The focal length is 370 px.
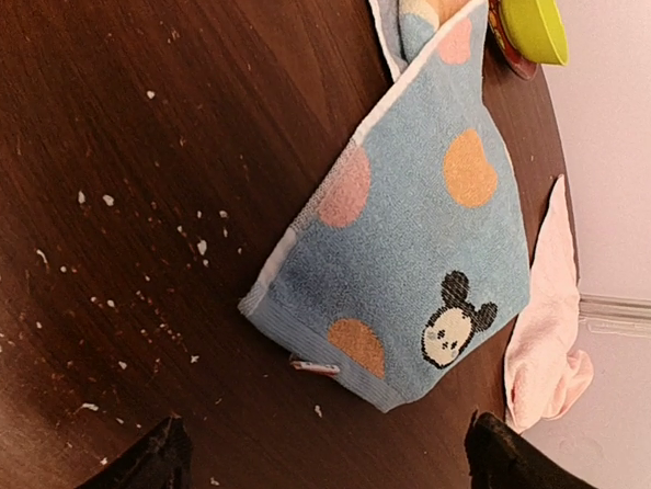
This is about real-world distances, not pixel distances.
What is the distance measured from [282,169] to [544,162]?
391 millimetres

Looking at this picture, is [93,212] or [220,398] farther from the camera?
[220,398]

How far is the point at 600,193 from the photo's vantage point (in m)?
0.474

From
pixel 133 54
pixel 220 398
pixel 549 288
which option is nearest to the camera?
pixel 133 54

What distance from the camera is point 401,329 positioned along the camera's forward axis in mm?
205

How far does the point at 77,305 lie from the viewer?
10.6cm

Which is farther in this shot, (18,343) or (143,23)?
(143,23)

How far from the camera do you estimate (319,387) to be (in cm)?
17.9

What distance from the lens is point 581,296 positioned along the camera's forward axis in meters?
0.600

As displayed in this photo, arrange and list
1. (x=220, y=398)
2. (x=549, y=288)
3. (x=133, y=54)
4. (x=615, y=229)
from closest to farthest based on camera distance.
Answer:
(x=133, y=54), (x=220, y=398), (x=549, y=288), (x=615, y=229)

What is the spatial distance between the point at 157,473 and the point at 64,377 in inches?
2.38

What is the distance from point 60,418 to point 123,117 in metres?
0.111

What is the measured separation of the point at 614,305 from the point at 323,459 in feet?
2.118

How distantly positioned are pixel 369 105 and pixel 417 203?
60 mm

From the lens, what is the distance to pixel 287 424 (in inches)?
6.56

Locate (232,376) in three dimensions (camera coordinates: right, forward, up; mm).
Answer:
(-39, 147, -56)

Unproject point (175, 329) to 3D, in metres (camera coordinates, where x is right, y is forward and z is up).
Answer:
(-0.057, 0.131, -0.032)

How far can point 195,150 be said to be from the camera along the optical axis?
133 mm

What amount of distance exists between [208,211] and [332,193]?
61 millimetres

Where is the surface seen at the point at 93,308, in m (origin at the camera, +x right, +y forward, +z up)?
(-0.080, 0.110, -0.022)

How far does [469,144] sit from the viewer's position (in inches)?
7.61

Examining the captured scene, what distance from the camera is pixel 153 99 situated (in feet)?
0.394

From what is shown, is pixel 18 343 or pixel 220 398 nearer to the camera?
pixel 18 343
